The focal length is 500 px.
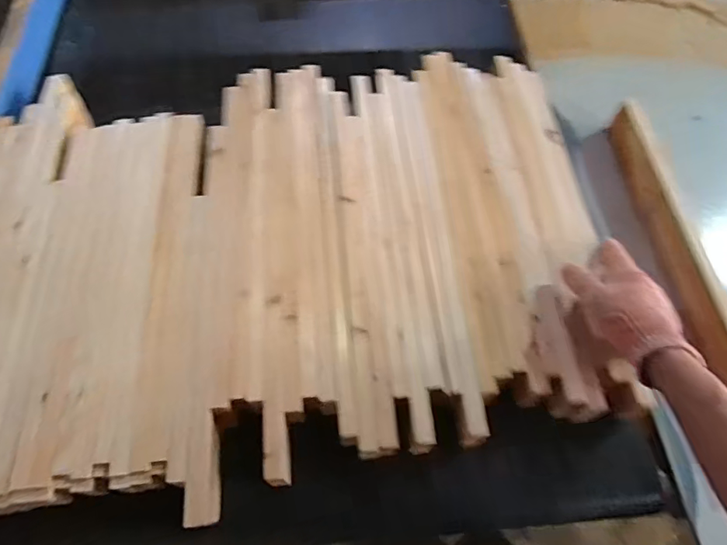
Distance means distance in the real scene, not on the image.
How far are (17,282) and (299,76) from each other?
1.496 ft

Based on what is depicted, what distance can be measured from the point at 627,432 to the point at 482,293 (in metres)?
0.217

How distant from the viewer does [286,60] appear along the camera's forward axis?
0.802m

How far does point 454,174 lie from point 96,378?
0.484m

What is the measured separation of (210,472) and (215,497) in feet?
0.082

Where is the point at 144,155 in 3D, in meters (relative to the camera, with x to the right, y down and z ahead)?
(-0.289, -0.155, 0.666)

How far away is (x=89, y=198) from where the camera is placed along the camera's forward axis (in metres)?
0.632

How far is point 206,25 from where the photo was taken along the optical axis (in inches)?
33.83

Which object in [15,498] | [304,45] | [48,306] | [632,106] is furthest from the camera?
[304,45]

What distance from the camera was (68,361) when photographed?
0.531 meters

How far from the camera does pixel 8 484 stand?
0.473m

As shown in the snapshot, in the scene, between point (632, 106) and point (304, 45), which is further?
point (304, 45)

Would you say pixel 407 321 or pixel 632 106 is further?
pixel 632 106

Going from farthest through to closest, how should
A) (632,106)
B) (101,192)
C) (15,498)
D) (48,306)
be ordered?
(632,106) → (101,192) → (48,306) → (15,498)

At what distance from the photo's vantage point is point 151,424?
1.659 ft

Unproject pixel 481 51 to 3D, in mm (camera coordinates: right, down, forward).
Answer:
(177, -332, 756)

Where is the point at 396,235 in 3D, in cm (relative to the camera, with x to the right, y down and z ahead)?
(4.0, -4.5, 61.5)

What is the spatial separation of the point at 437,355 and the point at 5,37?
776 millimetres

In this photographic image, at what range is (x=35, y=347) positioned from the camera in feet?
1.760

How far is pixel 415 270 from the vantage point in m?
0.595

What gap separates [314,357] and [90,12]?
2.457ft

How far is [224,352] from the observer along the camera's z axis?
0.541 m
